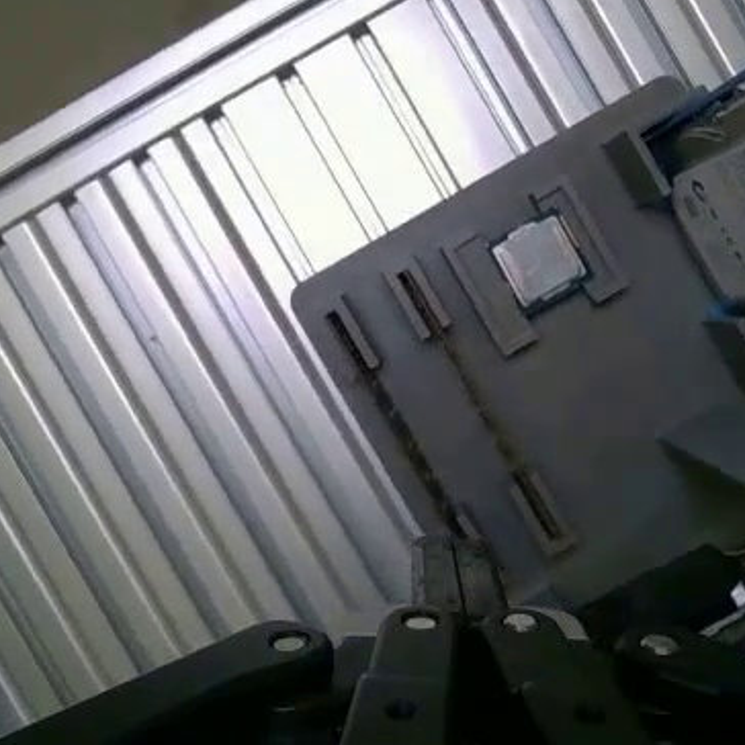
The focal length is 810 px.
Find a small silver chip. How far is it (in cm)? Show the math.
Position in the image: (537, 254)
Edges: (522, 227), (559, 294)
Apparent size = √((559 − 522)² + (294 − 227)²) = 77 px
Physical size ≈ 3.4 cm
Distance from the camera = focal length × physical size ÷ apparent size = 810 × 3.4 ÷ 77 = 35.8 cm
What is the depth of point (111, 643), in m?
0.378
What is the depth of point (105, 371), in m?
0.380
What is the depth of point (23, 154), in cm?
37.6
